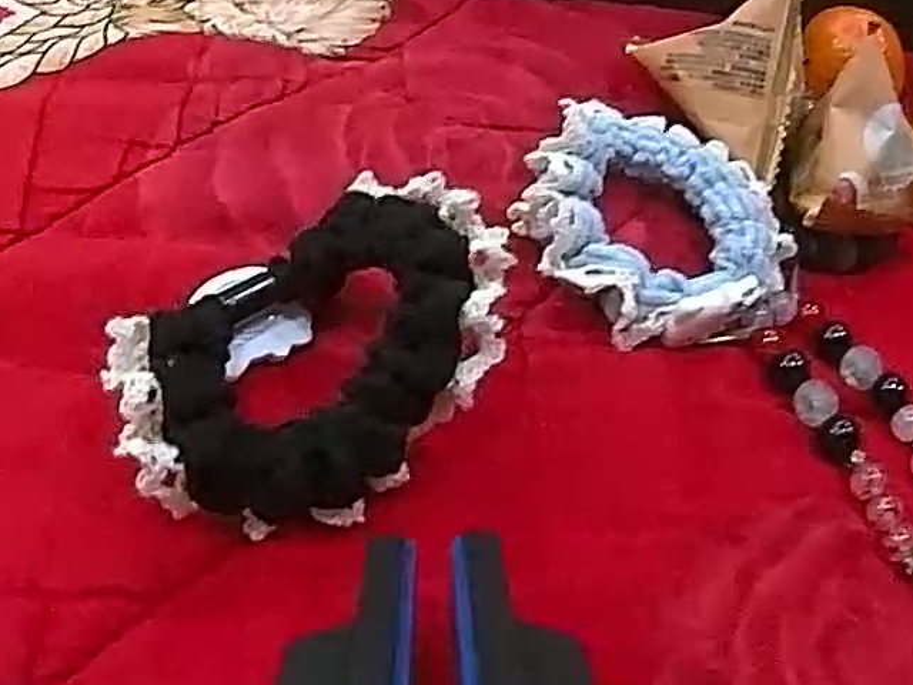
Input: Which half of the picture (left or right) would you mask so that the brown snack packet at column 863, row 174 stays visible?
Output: Left.
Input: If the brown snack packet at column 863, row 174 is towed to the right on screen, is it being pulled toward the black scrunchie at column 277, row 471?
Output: No.
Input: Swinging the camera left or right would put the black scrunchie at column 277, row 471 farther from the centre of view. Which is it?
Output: Right.
